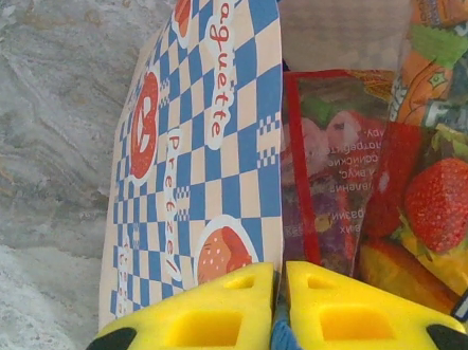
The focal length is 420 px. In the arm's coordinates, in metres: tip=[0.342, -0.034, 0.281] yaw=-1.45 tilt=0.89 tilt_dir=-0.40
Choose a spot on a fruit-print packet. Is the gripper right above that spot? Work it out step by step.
Fruit-print packet: at (334, 108)
Going straight down, the gripper lands at: (172, 271)
Gap right in the picture ≈ 0.099 m
Gap up in the picture ≈ 0.090 m
Picture right, in the arm's axes = (cos(yaw), sin(yaw)) = (cos(-1.45), sin(-1.45)) = (0.121, -0.993)
Picture up, in the arm's axes = (-sin(yaw), cos(yaw)) = (0.993, 0.121)
Move = gap right · picture right + gap up · picture up = 0.099 · (0.121, -0.993) + 0.090 · (0.993, 0.121) = (0.101, -0.087) m
New position = tip + move = (0.342, -0.034) + (0.101, -0.087) = (0.443, -0.121) m
Distance to move = √(0.101² + (-0.087)²) = 0.133 m
Lined up (within 0.02 m)? 0.133 ≥ 0.02, so no
